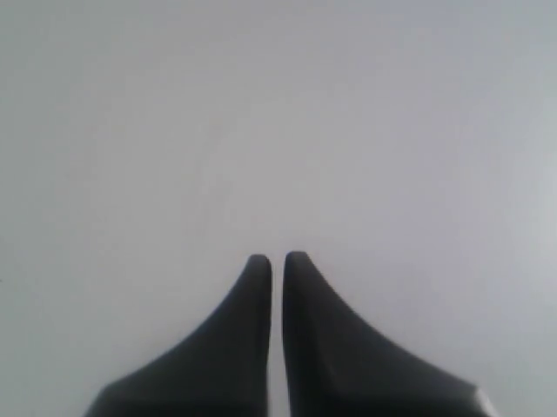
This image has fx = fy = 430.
1. What is the distance between the camera and pixel (526, 17)? Round it. Tell me briefly.
The depth is 33cm.
2. Judging from the image, how far is pixel (380, 373) from pixel (526, 17)? Round it. Tell me briefly.
That's roughly 36cm.
3. Of pixel (325, 365) and pixel (304, 306), which lies nearer to the camera? Tell me briefly.
Pixel (325, 365) sits closer.
4. What's the camera depth reading for pixel (328, 347)? Round it. Tell me briefly.
Approximately 7cm.
5. What's the 3D distance pixel (328, 347) to pixel (304, 306)? Round it. Tell me briefly.
~2cm
6. Range to pixel (246, 320)? Round it. Tell me briefly.
8cm, roughly.
